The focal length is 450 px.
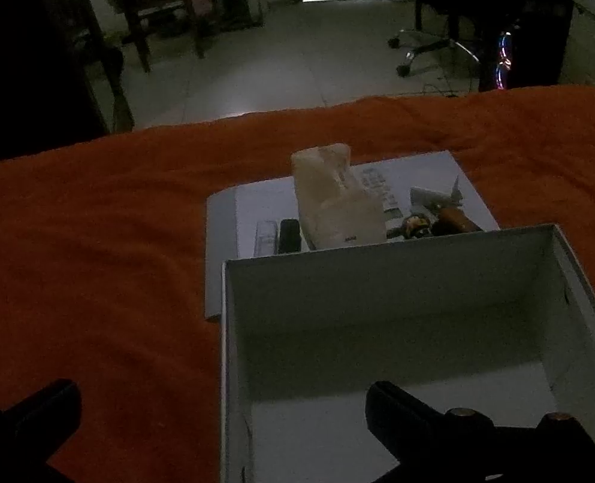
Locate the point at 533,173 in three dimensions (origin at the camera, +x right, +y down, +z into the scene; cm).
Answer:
(40.4, -11.9, 67.7)

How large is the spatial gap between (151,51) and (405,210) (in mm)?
2535

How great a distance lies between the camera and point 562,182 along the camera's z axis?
2.168 ft

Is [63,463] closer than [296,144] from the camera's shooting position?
Yes

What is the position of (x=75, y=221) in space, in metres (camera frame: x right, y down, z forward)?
(-0.359, -0.037, 0.663)

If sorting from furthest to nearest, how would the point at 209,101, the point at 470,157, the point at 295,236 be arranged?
the point at 209,101 > the point at 470,157 > the point at 295,236

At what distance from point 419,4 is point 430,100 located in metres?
1.738

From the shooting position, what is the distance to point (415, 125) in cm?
77.3

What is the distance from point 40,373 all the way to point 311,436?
33.6 centimetres

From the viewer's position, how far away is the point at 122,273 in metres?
0.580

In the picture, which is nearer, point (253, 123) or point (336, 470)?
point (336, 470)

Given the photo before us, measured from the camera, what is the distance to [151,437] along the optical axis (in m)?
0.412

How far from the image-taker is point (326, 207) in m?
0.516

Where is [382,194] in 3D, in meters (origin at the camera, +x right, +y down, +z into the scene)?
(0.119, -0.065, 0.612)

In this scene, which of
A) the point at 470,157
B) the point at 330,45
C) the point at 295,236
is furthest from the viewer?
the point at 330,45

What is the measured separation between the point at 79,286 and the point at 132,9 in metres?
2.149

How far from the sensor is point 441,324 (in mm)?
489

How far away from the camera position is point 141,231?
25.00 inches

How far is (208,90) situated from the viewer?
2.028 m

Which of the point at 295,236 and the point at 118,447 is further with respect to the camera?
the point at 295,236

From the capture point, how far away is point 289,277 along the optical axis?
1.400ft

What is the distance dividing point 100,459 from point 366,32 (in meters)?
2.538

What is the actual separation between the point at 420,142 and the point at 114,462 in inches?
26.30
